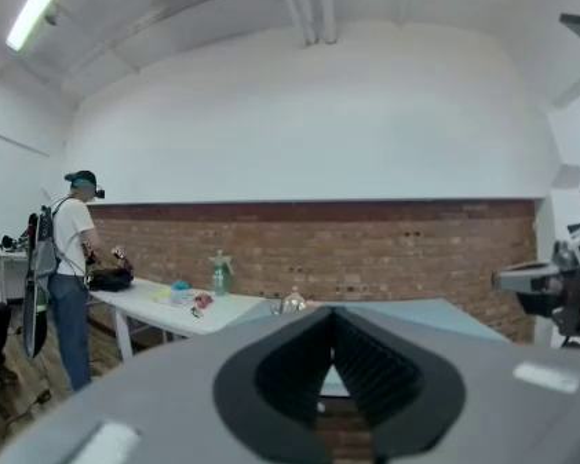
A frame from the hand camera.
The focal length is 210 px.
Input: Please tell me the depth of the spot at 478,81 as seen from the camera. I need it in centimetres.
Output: 96.0
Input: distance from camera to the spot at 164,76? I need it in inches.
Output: 64.5
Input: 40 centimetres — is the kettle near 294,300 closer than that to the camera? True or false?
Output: False.
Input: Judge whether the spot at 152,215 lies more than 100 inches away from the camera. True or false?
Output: False.
